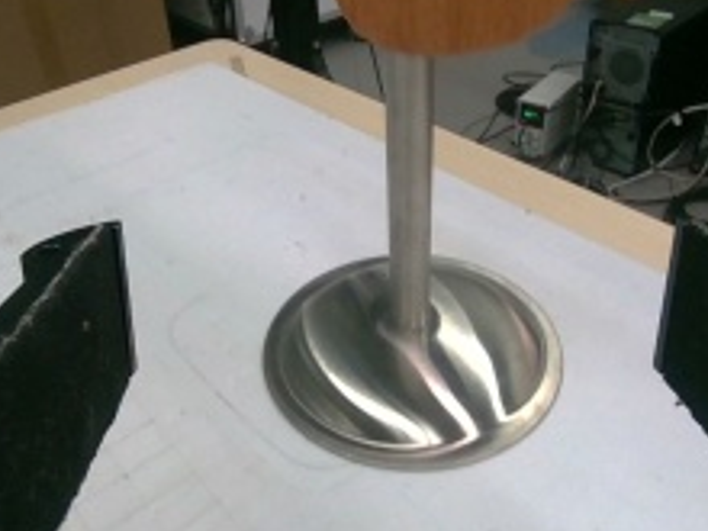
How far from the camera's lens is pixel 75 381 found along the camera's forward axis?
0.278 feet

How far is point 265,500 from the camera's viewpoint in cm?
29.1

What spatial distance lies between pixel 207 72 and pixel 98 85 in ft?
0.405

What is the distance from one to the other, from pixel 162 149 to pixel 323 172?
139 millimetres

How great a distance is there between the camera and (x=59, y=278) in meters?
0.082

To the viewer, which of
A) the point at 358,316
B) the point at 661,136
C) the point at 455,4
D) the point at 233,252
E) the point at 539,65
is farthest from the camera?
the point at 539,65

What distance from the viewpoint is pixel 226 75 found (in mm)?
659

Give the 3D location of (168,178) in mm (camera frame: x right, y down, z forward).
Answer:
(-137, -64, 508)

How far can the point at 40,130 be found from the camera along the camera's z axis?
1.931 feet

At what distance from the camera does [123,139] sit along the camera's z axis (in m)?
0.564

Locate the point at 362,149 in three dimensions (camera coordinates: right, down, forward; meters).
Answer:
(0.005, -0.088, 0.528)

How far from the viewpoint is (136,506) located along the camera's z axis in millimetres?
291

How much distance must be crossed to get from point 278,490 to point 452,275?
15.9 cm

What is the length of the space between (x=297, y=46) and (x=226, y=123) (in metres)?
0.984

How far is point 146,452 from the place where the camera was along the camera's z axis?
0.313 metres

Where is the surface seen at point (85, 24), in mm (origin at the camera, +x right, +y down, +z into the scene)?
(-744, -668, 1870)

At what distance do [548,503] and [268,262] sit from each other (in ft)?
0.690

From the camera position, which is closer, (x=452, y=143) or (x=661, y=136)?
(x=452, y=143)

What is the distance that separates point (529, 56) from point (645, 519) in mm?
2282

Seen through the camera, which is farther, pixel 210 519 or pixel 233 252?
pixel 233 252

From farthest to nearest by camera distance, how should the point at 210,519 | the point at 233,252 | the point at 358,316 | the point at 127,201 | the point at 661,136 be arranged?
the point at 661,136, the point at 127,201, the point at 233,252, the point at 358,316, the point at 210,519

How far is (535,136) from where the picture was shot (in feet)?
5.671

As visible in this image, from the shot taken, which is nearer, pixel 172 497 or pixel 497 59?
pixel 172 497
